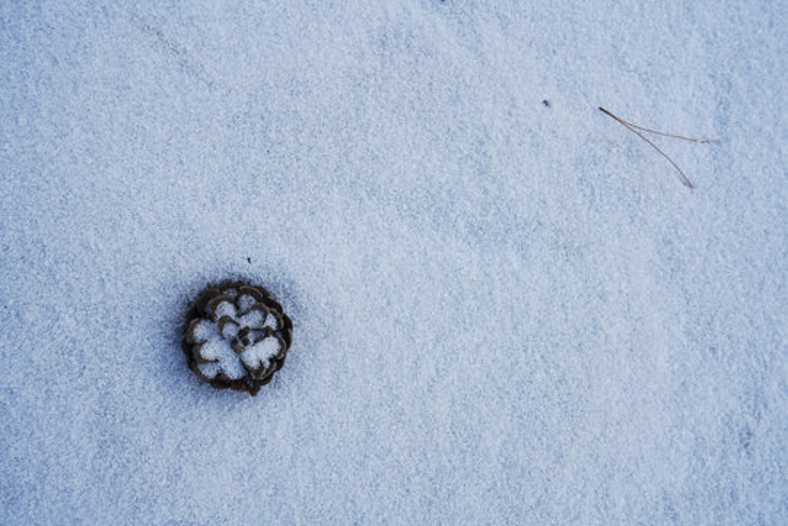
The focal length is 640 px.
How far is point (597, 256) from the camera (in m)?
0.265
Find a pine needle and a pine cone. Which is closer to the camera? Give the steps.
Pine needle: at (653, 145), depth: about 26.9 cm
Pine cone: at (237, 336), depth: about 23.6 cm
Comparison: 23.6 < 26.9
Closer: pine cone
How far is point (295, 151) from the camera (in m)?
0.260
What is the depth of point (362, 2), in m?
0.266
